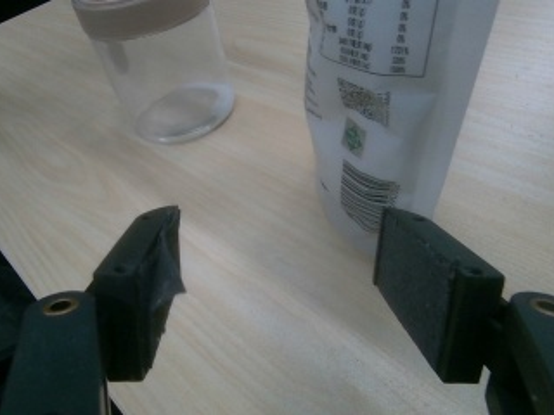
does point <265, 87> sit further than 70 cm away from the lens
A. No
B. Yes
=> A
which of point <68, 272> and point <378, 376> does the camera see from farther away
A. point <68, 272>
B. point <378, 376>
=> A
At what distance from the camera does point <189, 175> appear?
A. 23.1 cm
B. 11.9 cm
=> A
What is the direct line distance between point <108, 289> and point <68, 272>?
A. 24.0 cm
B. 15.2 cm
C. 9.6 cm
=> B
